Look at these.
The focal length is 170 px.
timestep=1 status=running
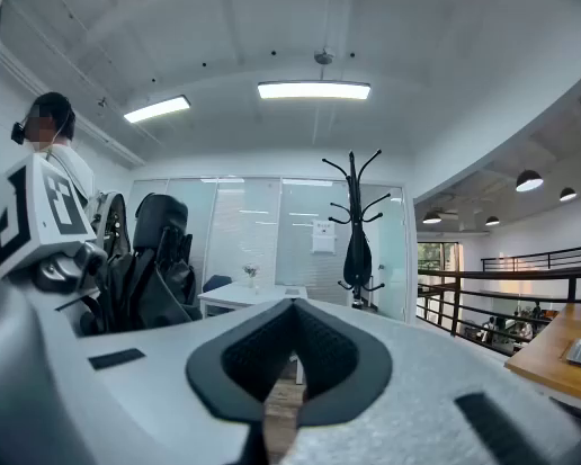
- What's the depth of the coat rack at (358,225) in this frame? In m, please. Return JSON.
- {"estimate_m": 0.79}
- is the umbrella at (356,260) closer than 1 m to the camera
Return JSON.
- {"estimate": true}
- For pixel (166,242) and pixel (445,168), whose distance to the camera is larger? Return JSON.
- {"estimate": "pixel (445,168)"}
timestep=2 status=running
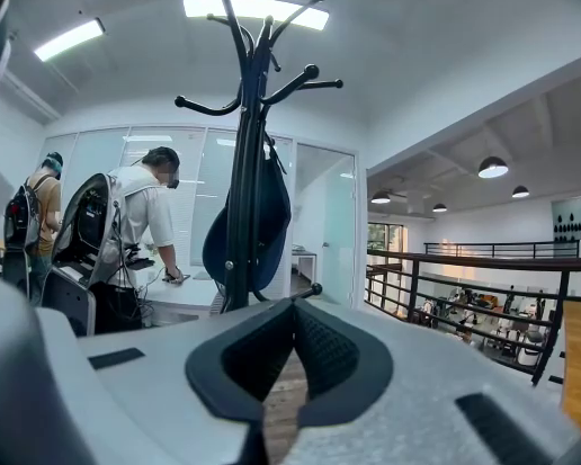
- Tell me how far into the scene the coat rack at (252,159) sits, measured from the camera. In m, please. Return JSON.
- {"estimate_m": 0.25}
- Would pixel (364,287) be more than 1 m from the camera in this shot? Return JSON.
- {"estimate": true}
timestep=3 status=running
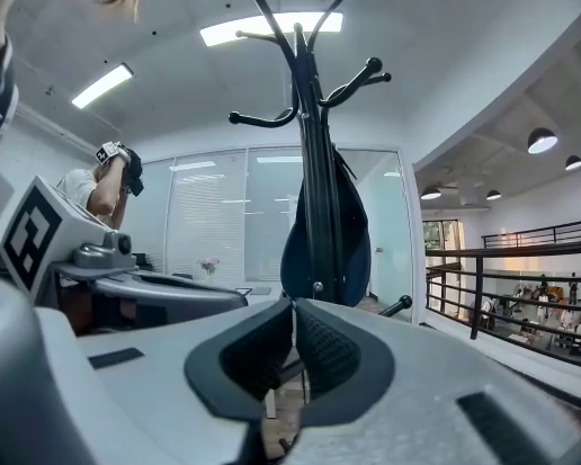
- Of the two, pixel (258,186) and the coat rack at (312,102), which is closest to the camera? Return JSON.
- {"estimate": "coat rack at (312,102)"}
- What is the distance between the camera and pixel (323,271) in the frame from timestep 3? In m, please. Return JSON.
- {"estimate_m": 0.22}
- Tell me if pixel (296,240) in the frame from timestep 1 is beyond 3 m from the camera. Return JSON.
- {"estimate": false}
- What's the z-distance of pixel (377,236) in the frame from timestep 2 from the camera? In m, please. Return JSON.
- {"estimate_m": 4.30}
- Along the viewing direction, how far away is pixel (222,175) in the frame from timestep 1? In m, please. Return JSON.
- {"estimate_m": 2.74}
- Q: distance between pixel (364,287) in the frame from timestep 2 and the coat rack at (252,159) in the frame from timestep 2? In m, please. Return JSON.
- {"estimate_m": 2.40}
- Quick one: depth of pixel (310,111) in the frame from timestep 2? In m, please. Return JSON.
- {"estimate_m": 2.03}
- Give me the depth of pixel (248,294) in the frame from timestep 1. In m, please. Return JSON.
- {"estimate_m": 1.77}
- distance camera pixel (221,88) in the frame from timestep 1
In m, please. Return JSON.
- {"estimate_m": 2.02}
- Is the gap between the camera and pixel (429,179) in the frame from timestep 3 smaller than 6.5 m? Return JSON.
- {"estimate": true}
